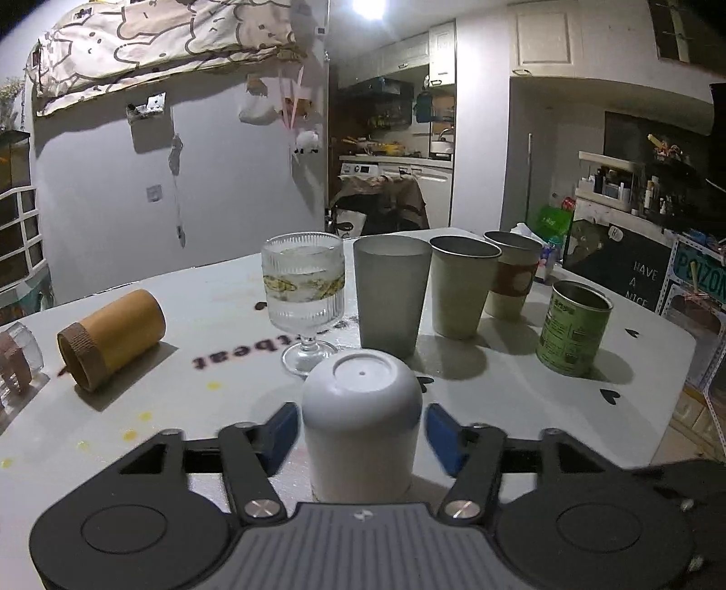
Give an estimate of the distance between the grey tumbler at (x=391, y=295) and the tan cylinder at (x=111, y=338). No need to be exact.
approximately 28 cm
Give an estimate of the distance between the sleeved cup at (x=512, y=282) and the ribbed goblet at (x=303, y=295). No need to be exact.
approximately 26 cm
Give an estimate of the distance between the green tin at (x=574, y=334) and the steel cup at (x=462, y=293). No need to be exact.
approximately 13 cm
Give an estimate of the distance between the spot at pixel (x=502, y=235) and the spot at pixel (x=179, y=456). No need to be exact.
approximately 45 cm
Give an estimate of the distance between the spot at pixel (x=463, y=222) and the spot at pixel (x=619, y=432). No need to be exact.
approximately 198 cm
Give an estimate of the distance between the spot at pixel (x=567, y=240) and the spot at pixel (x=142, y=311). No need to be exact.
approximately 184 cm
